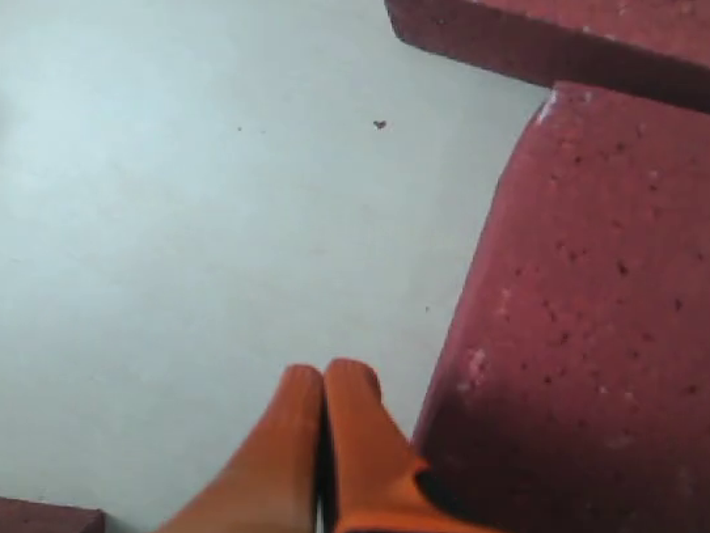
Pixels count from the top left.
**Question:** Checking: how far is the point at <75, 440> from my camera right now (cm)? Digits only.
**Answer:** 19.8

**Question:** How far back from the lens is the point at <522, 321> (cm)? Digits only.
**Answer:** 12.8

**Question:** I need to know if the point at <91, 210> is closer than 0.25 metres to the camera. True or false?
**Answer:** True

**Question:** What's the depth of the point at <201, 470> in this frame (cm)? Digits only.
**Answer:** 19.2

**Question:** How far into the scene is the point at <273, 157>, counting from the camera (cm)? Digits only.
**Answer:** 18.5

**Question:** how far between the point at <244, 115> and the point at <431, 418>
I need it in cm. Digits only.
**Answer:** 10.3

